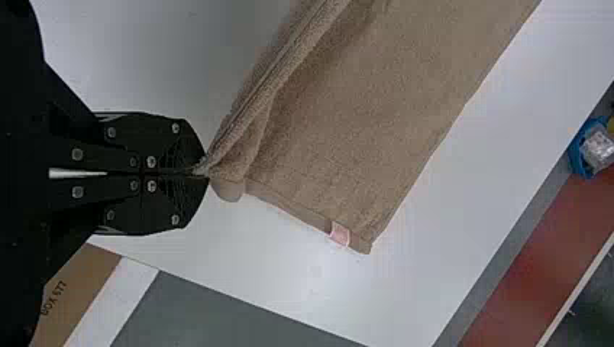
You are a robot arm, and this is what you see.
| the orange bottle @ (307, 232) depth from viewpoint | Not in this picture |
| the pink tag @ (341, 233) z distance from camera | 356 millimeters |
| towel in view | Yes |
| pixel (64, 22) distance from viewpoint | 221 millimeters |
